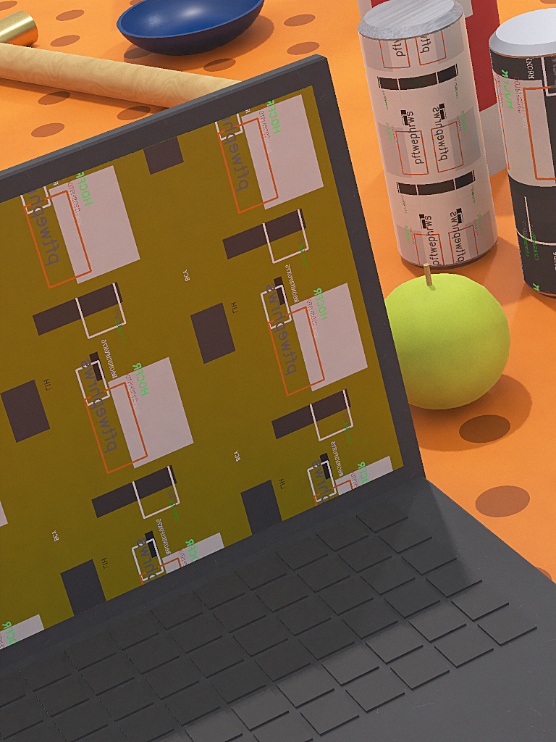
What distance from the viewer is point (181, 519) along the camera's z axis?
0.76 meters

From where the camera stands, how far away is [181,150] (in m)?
0.72

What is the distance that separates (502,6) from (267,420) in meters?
0.63

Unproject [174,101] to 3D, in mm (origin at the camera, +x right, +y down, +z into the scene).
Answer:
(-67, -176, 1246)

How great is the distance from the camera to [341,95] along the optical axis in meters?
1.23

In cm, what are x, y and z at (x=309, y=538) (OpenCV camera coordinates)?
(1.3, 6.9, 78.1)

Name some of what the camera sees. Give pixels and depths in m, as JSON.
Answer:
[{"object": "can", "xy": [429, 131], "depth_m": 0.948}]

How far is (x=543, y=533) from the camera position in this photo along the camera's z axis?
0.77 m

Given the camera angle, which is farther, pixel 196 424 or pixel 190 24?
pixel 190 24

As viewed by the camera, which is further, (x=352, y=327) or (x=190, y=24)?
(x=190, y=24)

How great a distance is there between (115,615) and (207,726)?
0.286 ft

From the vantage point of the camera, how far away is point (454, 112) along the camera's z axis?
947mm

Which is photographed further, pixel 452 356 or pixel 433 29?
pixel 433 29

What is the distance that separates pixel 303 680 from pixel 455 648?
57 millimetres

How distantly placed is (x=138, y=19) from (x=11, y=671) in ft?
2.44

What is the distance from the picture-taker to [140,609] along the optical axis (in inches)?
30.05

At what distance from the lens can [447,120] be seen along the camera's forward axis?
94.7 centimetres

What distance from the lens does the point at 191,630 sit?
2.435 ft
